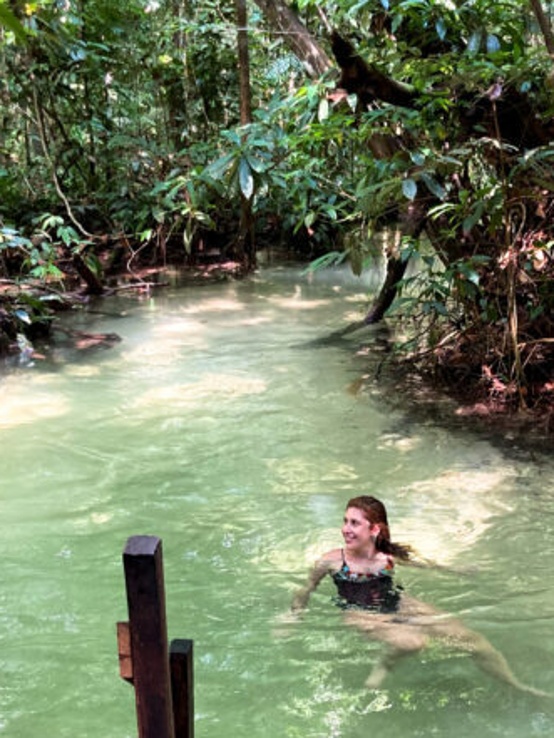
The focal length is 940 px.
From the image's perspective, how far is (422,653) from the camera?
4.81m

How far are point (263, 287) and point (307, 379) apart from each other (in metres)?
5.48

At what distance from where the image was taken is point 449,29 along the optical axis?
7.76 metres

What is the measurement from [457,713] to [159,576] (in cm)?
282

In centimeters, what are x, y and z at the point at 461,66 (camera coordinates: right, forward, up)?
(143, 744, 231)

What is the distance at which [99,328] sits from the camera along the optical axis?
12176 millimetres

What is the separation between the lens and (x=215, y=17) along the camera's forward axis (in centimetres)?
1548

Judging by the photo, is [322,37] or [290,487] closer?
[290,487]

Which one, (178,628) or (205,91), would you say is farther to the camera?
(205,91)

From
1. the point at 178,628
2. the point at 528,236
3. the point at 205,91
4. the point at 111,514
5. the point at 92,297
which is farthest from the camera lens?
the point at 205,91

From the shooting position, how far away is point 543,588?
539cm

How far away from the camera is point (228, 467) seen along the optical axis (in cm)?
741

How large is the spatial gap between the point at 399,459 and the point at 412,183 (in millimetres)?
2114

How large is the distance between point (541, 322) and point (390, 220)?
172 centimetres

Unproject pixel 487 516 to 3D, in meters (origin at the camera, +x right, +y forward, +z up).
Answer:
(1.45, 6.33, -1.01)

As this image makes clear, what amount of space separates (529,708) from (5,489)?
4.31 meters

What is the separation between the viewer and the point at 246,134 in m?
7.42

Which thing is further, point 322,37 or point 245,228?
point 245,228

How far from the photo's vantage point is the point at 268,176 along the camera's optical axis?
12086 millimetres

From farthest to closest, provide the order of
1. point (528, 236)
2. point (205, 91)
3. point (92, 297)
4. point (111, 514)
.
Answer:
point (205, 91) > point (92, 297) > point (528, 236) > point (111, 514)

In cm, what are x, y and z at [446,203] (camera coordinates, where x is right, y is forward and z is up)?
(138, 773, 133)

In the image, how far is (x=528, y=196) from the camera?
7.86m

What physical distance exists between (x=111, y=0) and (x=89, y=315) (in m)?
4.71
